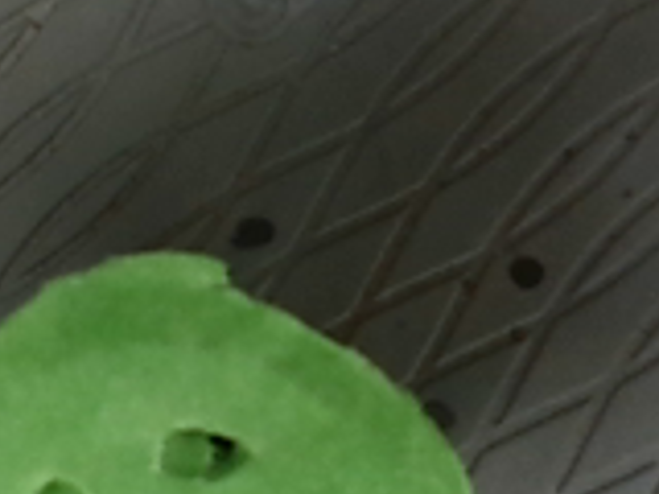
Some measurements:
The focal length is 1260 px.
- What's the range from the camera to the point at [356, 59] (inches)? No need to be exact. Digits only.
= 6
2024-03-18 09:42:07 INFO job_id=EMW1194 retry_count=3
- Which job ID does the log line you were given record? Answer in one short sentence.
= The job ID is EMW1194.
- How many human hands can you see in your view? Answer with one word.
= Zero
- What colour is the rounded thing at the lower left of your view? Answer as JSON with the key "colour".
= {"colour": "green"}
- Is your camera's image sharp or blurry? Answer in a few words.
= Blurry and soft.
